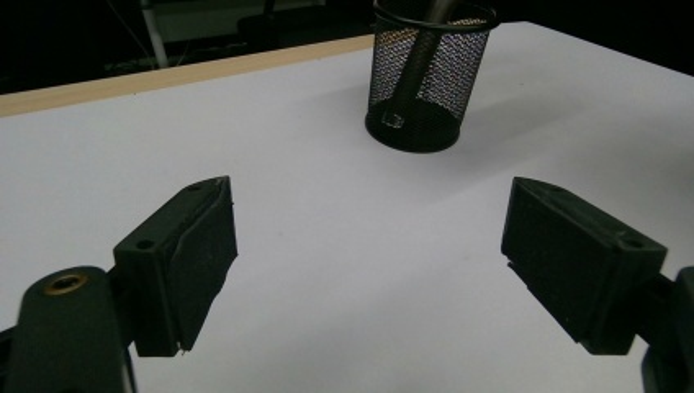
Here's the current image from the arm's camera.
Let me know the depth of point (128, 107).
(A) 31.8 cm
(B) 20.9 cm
A

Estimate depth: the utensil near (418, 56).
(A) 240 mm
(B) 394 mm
A

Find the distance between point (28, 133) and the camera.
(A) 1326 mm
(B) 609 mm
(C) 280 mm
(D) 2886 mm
C

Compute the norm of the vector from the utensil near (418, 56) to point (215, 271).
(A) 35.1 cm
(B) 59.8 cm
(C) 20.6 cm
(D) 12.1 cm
C

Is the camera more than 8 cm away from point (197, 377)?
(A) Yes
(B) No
A

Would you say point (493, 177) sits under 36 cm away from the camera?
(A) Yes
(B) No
A

